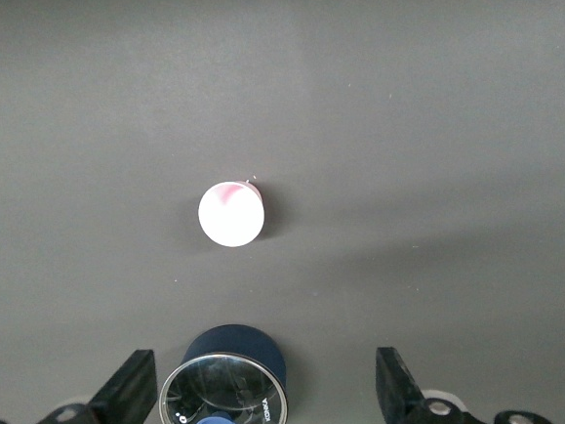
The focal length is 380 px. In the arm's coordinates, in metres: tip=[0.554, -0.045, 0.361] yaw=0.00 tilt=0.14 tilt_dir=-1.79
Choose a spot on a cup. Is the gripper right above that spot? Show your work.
Cup: pixel (231, 214)
Spot straight below the gripper: (291, 214)
Error right in the picture ≈ -0.068 m
Error up in the picture ≈ 0.015 m
Picture right, in the arm's axes = (cos(yaw), sin(yaw)) = (cos(0.00), sin(0.00)) = (1.000, 0.000)
Picture up, in the arm's axes = (-sin(yaw), cos(yaw)) = (0.000, 1.000)
Move = error right × picture right + error up × picture up = -0.068 × (1.000, 0.000) + 0.015 × (0.000, 1.000) = (-0.068, 0.015) m
Goal = tip + move = (0.554, -0.045) + (-0.068, 0.015) = (0.486, -0.030) m
Distance to move = √((-0.068)² + 0.015²) = 0.070 m
Lined up (within 0.02 m)? 0.070 ≥ 0.02, so no
